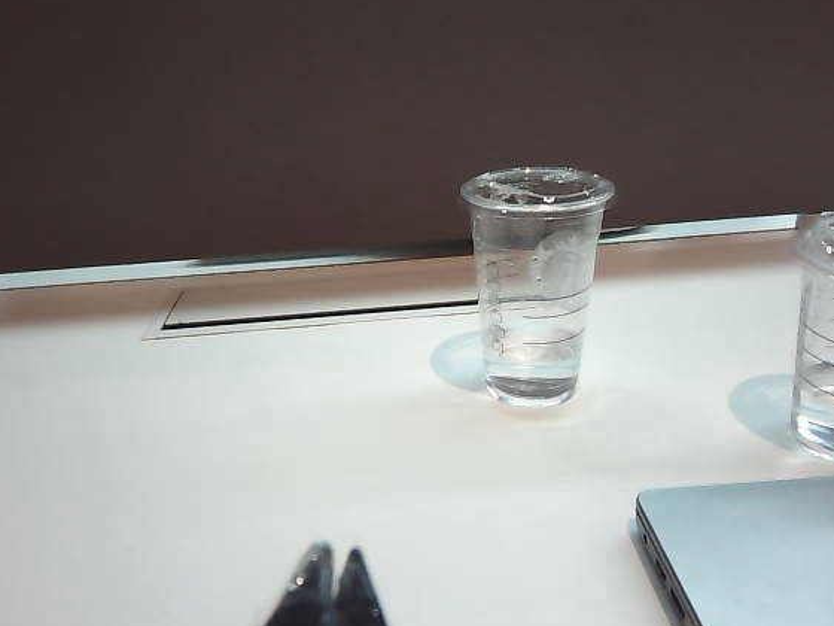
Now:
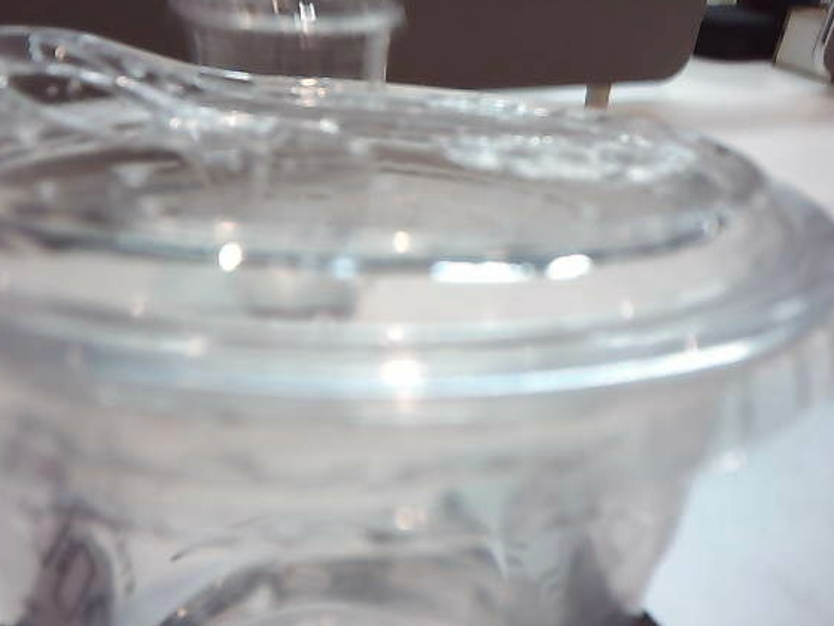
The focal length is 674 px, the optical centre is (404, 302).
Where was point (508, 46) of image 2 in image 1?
[716, 184]
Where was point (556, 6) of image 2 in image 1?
[762, 149]
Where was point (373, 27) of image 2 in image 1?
[591, 207]
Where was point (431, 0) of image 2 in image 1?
[644, 153]
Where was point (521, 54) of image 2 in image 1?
[730, 189]
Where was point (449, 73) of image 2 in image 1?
[660, 208]
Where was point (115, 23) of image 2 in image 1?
[404, 186]
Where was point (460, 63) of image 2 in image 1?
[671, 199]
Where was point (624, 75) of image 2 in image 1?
out of view
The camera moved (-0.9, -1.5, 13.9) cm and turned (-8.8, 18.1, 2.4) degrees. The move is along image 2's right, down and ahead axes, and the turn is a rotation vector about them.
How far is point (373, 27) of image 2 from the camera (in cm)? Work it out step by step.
Same point in image 1: (591, 207)
Lens distortion: small
Without the rotation = (591, 207) rotated by (8.8, -18.1, -2.4) degrees = (369, 99)
Parallax in y = 99 - 27 = 72 px
Pixels from centre = 99 - 302 = -203 px
Depth = (focal length · move down - pixels from centre · move ahead) / parallax = (674 · (-1.5) - (-203) · 13.9) / 72 = (-1011 - (-2821.7)) / 72 = 1810.7 / 72 = 25.1 cm
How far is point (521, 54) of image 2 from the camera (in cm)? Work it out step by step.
Same point in image 1: (730, 189)
Lens distortion: small
Without the rotation = (730, 189) rotated by (8.8, -18.1, -2.4) degrees = (495, 85)
Parallax in y = 85 - 54 = 31 px
Pixels from centre = 85 - 302 = -217 px
Depth = (focal length · move down - pixels from centre · move ahead) / parallax = (674 · (-1.5) - (-217) · 13.9) / 31 = (-1011 - (-3016.3)) / 31 = 2005.3 / 31 = 64.7 cm
